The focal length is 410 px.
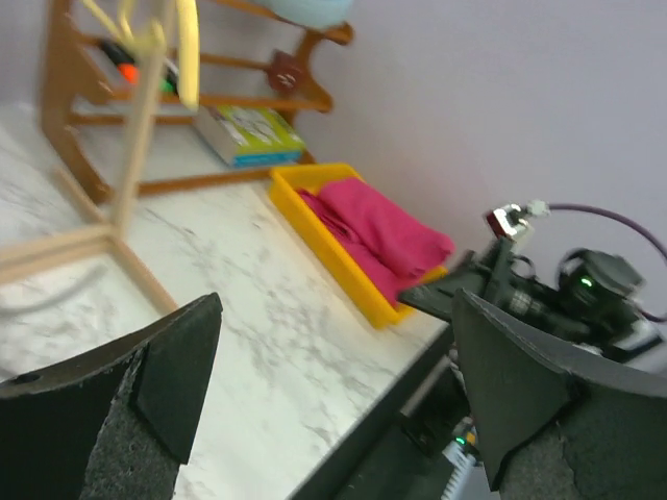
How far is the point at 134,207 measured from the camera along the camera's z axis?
0.616 metres

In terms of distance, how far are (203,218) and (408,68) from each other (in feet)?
1.760

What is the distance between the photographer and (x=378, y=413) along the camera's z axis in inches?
23.91

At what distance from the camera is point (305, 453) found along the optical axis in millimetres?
502

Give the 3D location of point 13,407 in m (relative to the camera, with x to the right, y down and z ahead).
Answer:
(-0.046, 0.022, 0.057)

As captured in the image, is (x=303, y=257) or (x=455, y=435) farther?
(x=303, y=257)

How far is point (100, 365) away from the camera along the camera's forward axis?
0.080 metres

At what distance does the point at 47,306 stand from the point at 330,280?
0.427 meters

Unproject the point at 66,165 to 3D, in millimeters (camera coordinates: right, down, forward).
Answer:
(-404, -127, 596)

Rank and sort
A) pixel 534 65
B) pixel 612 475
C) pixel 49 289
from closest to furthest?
pixel 612 475, pixel 49 289, pixel 534 65

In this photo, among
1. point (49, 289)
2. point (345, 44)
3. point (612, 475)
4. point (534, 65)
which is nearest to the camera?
point (612, 475)

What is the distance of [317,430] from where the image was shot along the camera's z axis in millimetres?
530

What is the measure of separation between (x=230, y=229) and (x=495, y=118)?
1.802ft

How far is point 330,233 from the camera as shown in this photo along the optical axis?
74.9 cm

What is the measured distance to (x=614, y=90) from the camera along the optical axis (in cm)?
68.3

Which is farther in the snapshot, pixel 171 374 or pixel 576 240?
pixel 576 240

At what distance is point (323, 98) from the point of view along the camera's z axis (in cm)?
87.8

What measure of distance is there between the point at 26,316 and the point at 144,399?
1.489 ft

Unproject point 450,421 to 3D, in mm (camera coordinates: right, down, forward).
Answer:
(170, 261, 622)

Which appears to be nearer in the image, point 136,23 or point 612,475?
point 612,475

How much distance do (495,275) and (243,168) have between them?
564 millimetres

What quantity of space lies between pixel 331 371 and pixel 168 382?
0.524 metres

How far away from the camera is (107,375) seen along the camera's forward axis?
0.079m
